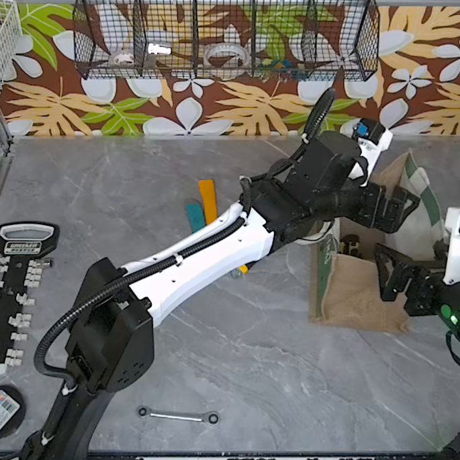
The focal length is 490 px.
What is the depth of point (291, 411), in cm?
82.9
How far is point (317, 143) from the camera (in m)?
0.604
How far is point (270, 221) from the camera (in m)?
0.584
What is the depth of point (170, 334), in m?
0.912
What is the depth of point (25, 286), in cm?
96.2
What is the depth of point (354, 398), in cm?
84.3
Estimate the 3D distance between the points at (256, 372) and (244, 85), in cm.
62.3
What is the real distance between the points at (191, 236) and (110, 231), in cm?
54.7
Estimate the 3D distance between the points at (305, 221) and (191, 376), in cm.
42.0
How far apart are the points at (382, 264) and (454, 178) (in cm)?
62.7
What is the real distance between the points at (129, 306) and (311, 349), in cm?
47.8
